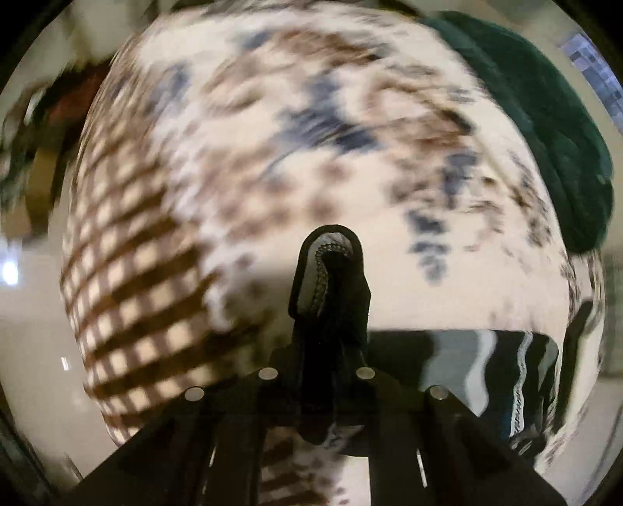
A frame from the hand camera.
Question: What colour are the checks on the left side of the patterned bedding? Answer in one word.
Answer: Brown

Question: Tell me the distance from the camera to the garment at pixel (502, 373).
Answer: 6.7 inches

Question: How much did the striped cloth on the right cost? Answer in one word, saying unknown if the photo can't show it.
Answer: Unknown

Question: Tell me which of pixel (433, 218) and pixel (270, 306) is more distant from the lens.
Answer: pixel (433, 218)

Question: What depth would a depth sensor at the camera report for pixel (249, 180)?
Answer: 5.8 inches

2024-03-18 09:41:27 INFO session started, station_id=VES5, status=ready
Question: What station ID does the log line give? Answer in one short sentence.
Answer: The station ID is VES5.

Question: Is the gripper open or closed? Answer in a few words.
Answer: It looks closed.

Question: Is distance camera to the floral sheet at pixel (272, 136) smaller than 15 inches? (yes/no)
Answer: yes

